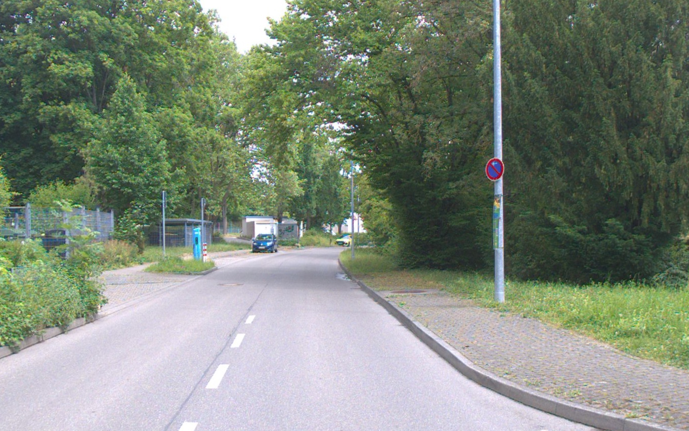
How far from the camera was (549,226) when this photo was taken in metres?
19.7

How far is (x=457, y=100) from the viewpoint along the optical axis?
31.2 meters

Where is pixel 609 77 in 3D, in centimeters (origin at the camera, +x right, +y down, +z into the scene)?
(564, -279, 1763)

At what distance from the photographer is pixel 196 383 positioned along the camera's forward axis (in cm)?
857

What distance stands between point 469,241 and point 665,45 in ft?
45.8

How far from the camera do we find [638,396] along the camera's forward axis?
7.41 meters

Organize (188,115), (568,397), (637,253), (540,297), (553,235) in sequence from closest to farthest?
(568,397) < (540,297) < (637,253) < (553,235) < (188,115)

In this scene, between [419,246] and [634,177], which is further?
[419,246]

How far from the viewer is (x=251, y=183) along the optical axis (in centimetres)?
7650

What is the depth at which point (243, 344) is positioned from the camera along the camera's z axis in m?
11.6

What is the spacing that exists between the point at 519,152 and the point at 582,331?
29.3 feet

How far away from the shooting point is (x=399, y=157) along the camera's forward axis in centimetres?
2873

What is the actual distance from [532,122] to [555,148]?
0.86m

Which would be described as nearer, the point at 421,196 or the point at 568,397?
the point at 568,397

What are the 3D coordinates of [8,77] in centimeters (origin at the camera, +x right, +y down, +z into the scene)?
(-2018, -791, 4891)

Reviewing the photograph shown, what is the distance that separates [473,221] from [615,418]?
2367 cm

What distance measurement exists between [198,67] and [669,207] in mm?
48492

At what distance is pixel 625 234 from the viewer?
18.5 meters

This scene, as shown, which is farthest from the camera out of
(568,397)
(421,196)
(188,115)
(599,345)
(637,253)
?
(188,115)

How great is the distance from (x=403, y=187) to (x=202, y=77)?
34.7 m

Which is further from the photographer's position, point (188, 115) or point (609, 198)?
point (188, 115)

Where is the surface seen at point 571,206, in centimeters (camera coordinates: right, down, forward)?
(528, -20, 1911)

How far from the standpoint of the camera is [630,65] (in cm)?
1701
